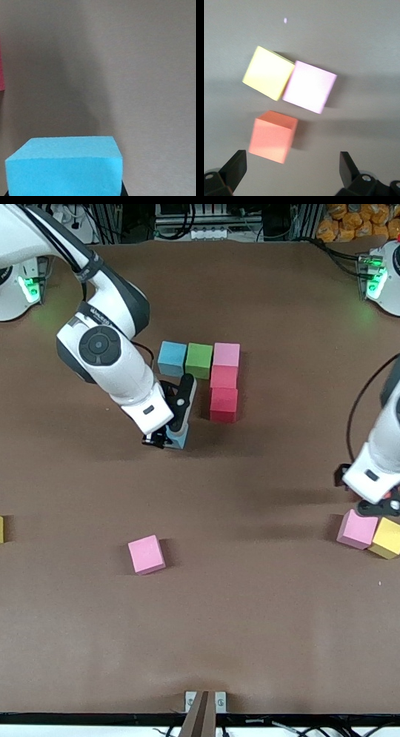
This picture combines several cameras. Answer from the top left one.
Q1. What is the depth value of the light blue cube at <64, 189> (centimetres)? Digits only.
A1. 12

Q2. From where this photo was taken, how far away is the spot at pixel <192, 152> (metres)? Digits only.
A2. 0.21

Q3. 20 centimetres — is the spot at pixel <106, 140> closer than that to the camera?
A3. yep

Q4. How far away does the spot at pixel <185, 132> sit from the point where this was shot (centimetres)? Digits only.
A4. 21

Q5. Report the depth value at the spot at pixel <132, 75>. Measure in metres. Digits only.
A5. 0.22

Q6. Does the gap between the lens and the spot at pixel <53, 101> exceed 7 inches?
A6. yep

